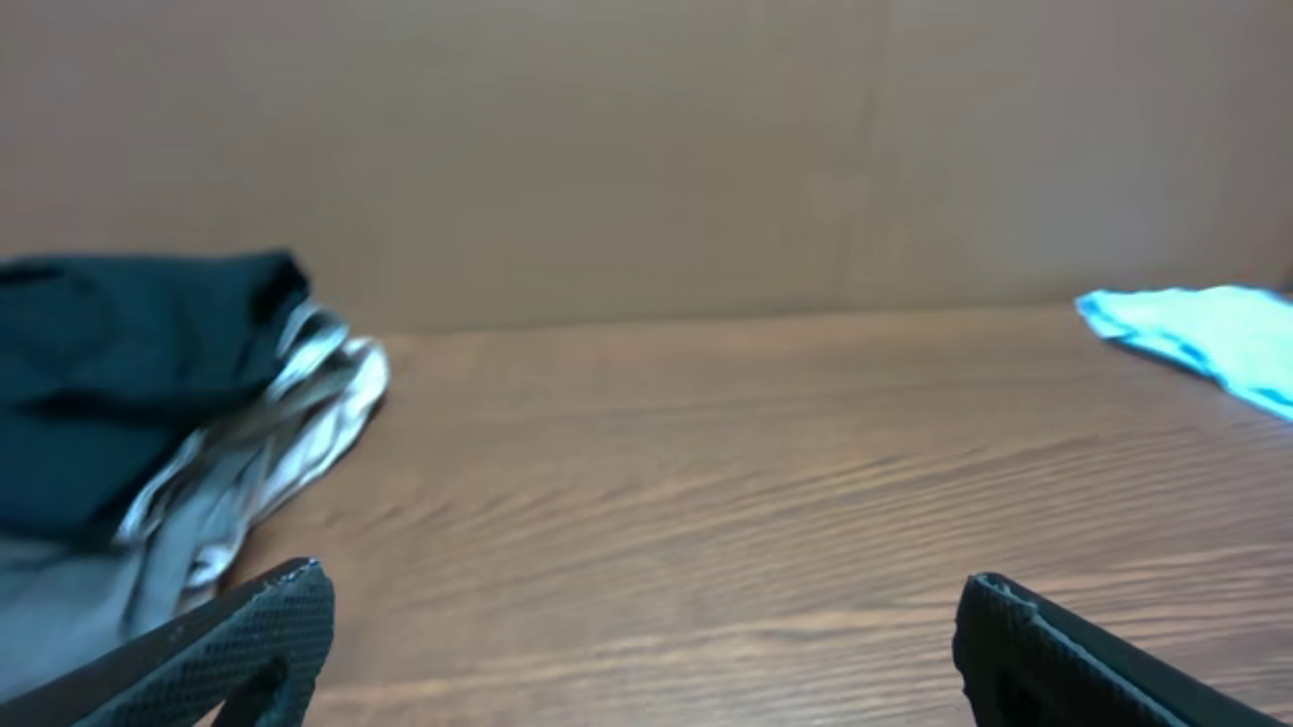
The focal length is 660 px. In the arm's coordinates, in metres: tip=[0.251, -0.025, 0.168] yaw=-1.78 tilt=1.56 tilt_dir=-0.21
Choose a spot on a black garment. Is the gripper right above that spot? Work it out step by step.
Black garment: pixel (136, 334)
Spot straight below the gripper: below the image
Gap right in the image: about -0.225 m
Gap up in the image: about 0.192 m
Image right, in the arm's axes = (cos(yaw), sin(yaw)) = (cos(-1.78), sin(-1.78)) = (-0.208, -0.978)
Image up, in the arm's axes = (-sin(yaw), cos(yaw)) = (0.978, -0.208)
Move = gap right * image right + gap up * image up = -0.225 * (-0.208, -0.978) + 0.192 * (0.978, -0.208) = (0.235, 0.180) m
New position = tip + move = (0.251, -0.025) + (0.235, 0.180) = (0.486, 0.155) m
Distance to move = sqrt(0.235^2 + 0.180^2) = 0.296 m
Lined up (within 0.02 m)? 0.296 >= 0.02, so no
